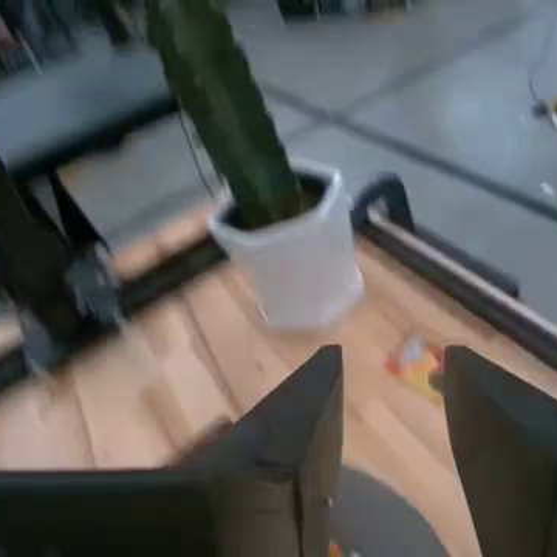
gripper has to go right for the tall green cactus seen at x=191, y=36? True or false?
false
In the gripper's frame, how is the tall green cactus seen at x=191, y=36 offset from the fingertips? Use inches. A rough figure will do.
left: 5, up: 4, forward: 13
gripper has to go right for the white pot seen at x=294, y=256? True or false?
false
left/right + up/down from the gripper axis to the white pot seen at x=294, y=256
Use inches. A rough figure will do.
left: 3, down: 4
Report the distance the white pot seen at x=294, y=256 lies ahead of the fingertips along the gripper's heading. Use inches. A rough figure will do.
14
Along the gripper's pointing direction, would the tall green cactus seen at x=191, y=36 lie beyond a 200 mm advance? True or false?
true
